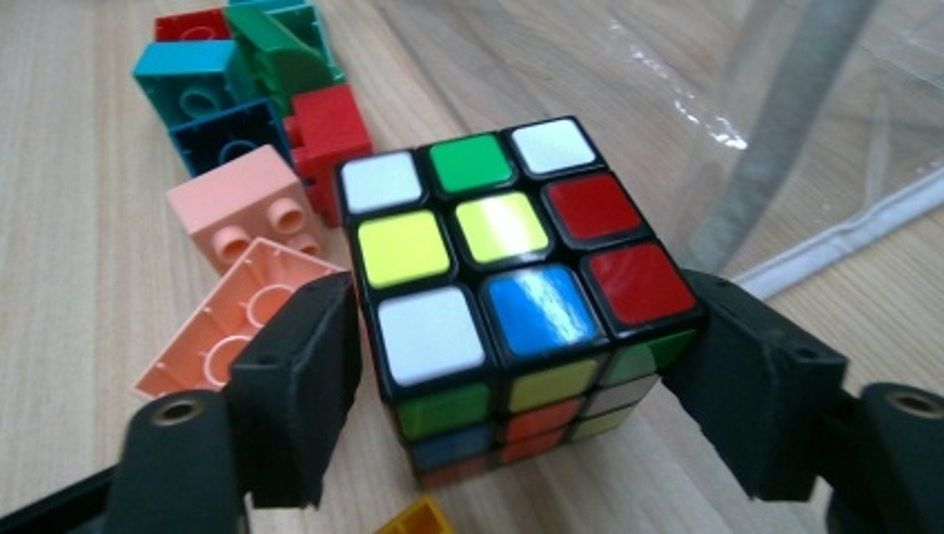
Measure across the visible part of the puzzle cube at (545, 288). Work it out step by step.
Physical span ~ 5.0 cm
Edge pixels: (368, 328), (670, 261)
Span in the image = sqrt((670 - 368)**2 + (328 - 261)**2) = 309 px
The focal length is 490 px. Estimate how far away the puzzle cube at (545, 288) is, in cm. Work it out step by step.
Depth = focal length * physical span / span in the image = 490 * 5.0 / 309 = 7.9 cm
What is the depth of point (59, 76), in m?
0.213
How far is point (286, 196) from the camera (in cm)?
13.4
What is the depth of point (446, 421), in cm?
7.4
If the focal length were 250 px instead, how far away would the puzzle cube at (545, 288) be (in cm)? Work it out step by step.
Depth = focal length * physical span / span in the image = 250 * 5.0 / 309 = 4.0 cm
